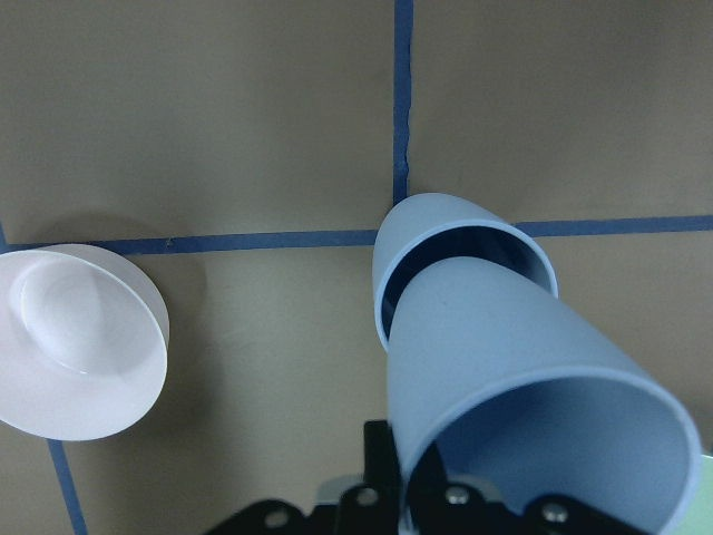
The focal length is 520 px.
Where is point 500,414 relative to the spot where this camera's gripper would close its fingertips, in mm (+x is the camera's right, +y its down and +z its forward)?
(45, 0, 46)

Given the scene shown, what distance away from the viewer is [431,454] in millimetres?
136

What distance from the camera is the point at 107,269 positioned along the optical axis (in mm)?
267

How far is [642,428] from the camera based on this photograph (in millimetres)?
155

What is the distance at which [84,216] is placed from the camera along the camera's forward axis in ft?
0.98

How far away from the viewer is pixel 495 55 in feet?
0.91

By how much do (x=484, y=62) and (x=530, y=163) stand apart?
2.48 inches

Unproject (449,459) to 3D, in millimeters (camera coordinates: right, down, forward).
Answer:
(33, 69, 187)

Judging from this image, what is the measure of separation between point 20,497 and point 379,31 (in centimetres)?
40.1

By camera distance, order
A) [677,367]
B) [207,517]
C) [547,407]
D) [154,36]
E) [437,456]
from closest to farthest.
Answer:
[437,456]
[547,407]
[154,36]
[677,367]
[207,517]

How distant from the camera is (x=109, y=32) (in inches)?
10.42

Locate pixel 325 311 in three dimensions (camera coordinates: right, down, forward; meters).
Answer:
(-0.020, 0.027, 0.329)

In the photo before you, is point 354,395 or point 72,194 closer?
point 72,194

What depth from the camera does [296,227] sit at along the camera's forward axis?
30.8cm

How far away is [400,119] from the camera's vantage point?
0.29 meters

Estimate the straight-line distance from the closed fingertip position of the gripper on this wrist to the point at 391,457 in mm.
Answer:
27

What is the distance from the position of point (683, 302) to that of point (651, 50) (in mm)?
162

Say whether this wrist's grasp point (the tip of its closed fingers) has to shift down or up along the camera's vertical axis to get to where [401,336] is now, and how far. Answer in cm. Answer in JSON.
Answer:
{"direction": "up", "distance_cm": 3.4}

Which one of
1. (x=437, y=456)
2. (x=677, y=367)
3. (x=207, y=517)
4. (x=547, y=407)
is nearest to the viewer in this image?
(x=437, y=456)

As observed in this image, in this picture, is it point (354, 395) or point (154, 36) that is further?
point (354, 395)

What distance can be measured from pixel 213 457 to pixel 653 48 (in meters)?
0.38

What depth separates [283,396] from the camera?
35.0 centimetres

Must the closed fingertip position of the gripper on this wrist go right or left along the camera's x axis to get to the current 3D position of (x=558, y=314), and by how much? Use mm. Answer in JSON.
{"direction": "right", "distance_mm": 52}

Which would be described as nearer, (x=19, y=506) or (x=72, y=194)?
(x=72, y=194)

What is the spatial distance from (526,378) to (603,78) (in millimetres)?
225

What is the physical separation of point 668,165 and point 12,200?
1.251ft

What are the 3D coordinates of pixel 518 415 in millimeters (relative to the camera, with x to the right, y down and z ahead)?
(63, 57, 201)
